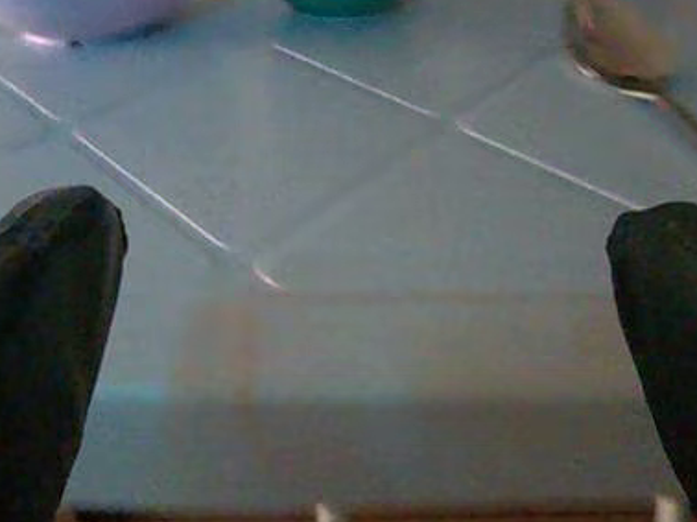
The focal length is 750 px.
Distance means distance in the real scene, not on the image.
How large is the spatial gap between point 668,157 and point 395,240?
94 mm

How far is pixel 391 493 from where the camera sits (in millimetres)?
153

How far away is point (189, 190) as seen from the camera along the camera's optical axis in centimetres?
22.0

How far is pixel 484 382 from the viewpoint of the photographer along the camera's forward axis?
15.7 cm

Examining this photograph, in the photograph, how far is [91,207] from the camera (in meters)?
0.091

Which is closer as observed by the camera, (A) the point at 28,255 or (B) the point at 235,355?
(A) the point at 28,255

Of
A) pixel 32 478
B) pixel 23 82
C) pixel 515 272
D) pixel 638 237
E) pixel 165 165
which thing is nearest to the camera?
pixel 32 478

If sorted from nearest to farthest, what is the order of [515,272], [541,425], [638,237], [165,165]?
[638,237] → [541,425] → [515,272] → [165,165]

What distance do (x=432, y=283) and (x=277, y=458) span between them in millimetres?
58

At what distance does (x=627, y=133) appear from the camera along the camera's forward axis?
24.3 centimetres

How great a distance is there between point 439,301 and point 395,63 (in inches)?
5.92

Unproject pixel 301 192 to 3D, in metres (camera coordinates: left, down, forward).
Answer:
(0.014, -0.020, 0.218)

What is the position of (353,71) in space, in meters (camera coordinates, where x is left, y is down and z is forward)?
(-0.002, -0.076, 0.294)

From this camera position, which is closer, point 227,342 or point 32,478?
point 32,478

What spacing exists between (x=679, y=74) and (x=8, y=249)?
0.272 m

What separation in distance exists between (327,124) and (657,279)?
176mm

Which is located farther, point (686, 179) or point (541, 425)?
point (686, 179)

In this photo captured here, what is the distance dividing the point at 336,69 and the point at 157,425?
18.7 centimetres

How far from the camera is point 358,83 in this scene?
0.283 meters

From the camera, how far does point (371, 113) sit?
261mm

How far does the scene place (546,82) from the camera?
0.916 feet

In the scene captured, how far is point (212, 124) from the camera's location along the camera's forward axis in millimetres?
256

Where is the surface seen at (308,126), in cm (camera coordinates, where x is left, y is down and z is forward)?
(1.4, -4.7, 25.5)
